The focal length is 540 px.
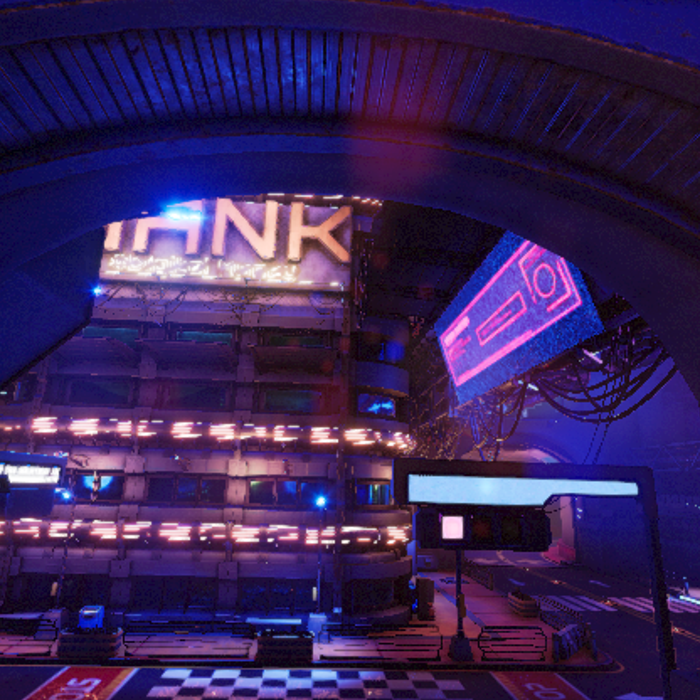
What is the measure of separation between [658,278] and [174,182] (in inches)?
329

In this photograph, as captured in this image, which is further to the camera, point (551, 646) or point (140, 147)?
point (551, 646)

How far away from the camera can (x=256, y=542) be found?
26.3m

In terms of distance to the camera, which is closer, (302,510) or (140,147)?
(140,147)

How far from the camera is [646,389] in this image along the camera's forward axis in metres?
51.3

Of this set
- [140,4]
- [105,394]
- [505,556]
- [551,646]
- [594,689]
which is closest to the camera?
[140,4]

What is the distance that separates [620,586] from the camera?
1678 inches

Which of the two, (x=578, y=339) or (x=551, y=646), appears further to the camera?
(x=551, y=646)

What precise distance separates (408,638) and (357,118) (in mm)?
24741

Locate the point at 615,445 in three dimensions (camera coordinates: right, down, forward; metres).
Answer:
(24.87, 8.77, 51.14)

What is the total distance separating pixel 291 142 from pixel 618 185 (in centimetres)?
443

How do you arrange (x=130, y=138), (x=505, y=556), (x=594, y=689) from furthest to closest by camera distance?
(x=505, y=556), (x=594, y=689), (x=130, y=138)

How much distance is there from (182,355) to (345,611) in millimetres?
14715

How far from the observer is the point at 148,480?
27.4 m

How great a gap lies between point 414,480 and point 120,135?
26.0 ft

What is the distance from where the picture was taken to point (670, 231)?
7.18 meters

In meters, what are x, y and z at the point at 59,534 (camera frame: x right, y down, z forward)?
(-13.41, 8.42, 25.36)

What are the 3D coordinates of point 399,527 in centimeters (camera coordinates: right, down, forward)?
(251, 893, 2790)

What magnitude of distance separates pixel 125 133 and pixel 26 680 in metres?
20.9

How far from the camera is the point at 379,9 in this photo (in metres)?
5.04

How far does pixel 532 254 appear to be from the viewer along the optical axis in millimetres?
16316

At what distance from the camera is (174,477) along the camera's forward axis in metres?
27.2

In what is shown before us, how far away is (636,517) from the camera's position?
163ft
